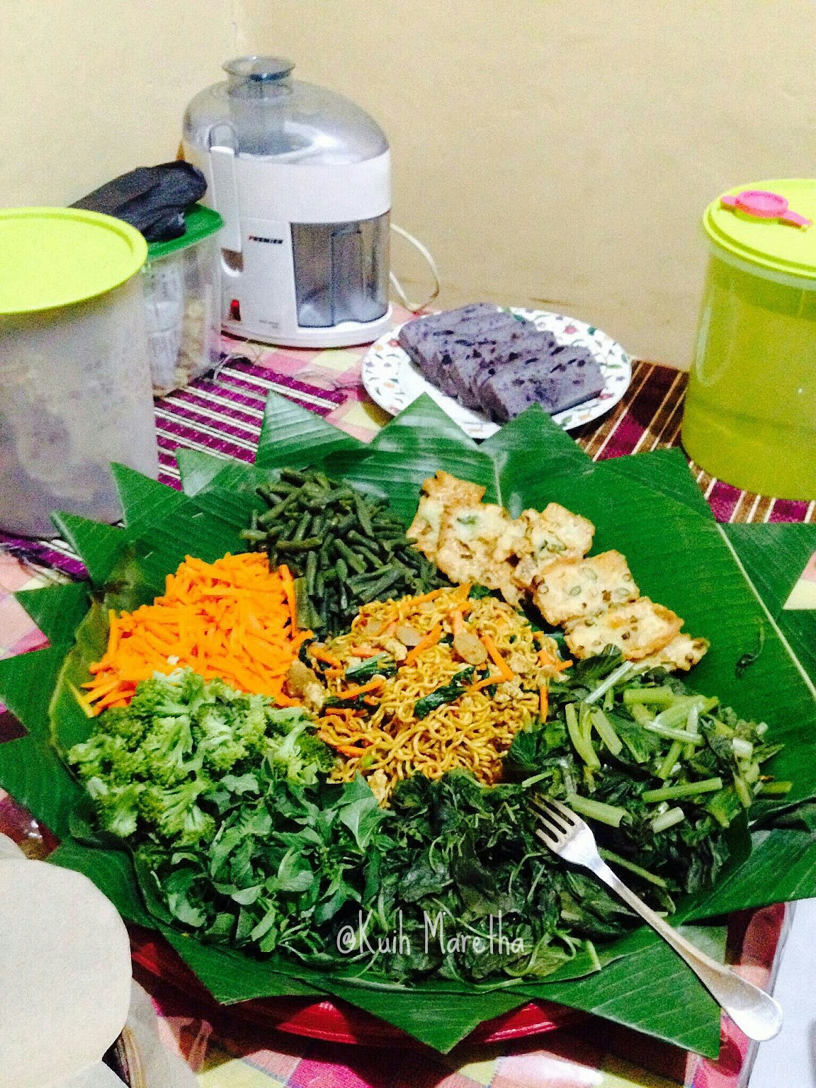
The range from the camera to pixel <367, 832> is 0.771 metres.
Straight-line distance, the orange carrot shred pile @ <206, 632> to the silver fork @ <703, 965>: 0.368 metres.
As far as I can tell, the juicer clear lid @ <280, 117> is 1.217 metres from the camera.
Measured from the camera, the white ceramic plate is 1.190 metres away.
Between the silver fork and the orange carrot shred pile, the greater distance from the camera belongs to the orange carrot shred pile.
